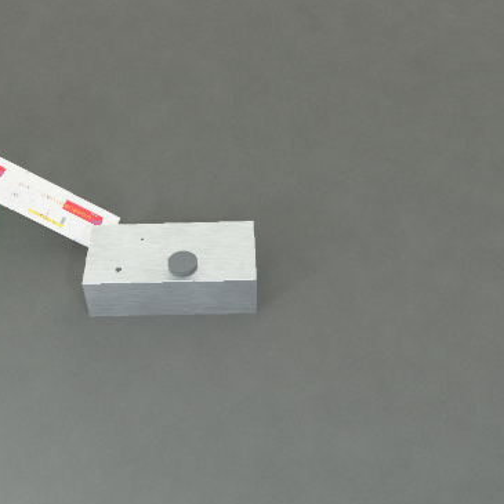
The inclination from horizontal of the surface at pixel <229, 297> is 90 degrees.
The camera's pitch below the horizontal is 44 degrees.
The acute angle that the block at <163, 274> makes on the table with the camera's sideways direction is 2 degrees.
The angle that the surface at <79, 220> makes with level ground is 29 degrees.
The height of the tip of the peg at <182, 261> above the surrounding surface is 0.01 metres.
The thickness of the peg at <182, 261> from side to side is 0.03 metres.
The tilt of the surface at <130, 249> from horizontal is 0 degrees.
